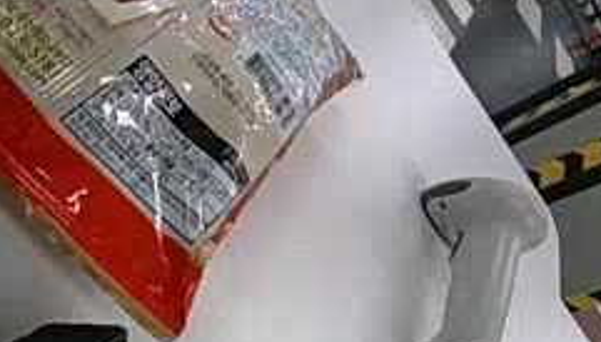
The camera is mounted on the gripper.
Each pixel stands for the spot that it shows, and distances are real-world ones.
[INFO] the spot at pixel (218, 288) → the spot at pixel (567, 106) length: 219.0 cm
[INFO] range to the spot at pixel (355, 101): 41.0 cm
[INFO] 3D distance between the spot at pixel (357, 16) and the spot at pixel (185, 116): 32.0 cm
